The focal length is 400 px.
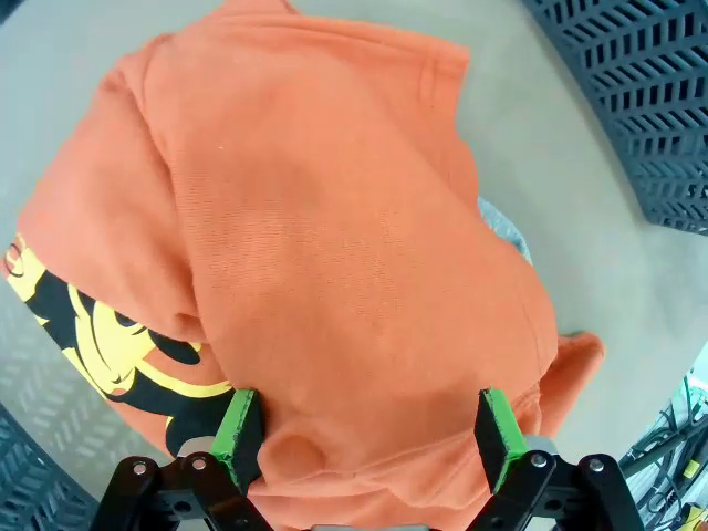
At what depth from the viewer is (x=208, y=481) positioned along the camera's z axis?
8.4cm

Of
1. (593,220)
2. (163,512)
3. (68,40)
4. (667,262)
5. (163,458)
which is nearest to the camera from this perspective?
(163,512)

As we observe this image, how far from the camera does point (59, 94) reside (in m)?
0.16

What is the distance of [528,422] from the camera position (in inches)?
6.65

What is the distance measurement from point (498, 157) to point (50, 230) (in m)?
0.23

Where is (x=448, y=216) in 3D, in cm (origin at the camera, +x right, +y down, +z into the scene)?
(3.7, -1.9, 15.2)

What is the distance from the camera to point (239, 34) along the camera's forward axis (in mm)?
133

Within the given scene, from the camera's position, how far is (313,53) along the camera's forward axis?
0.14 meters

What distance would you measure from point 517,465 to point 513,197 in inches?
6.82

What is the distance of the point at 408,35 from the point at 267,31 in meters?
0.06

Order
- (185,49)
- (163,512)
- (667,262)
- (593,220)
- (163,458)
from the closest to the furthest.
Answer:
(163,512), (185,49), (163,458), (593,220), (667,262)

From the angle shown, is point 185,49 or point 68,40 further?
point 68,40

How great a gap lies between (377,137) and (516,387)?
0.393 feet

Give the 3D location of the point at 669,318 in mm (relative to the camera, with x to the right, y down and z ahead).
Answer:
(287, 48, 281)

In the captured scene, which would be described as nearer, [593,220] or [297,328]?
[297,328]

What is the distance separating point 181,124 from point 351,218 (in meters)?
0.06

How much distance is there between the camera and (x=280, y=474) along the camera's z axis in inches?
5.57

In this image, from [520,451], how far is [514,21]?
0.796 ft

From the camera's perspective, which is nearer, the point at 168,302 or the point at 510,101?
the point at 168,302

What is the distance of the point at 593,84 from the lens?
211mm

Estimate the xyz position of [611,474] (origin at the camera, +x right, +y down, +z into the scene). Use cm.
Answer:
(6.7, 5.4, 7.8)

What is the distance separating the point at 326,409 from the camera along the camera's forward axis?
0.448 feet

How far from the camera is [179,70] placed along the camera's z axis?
0.12 meters
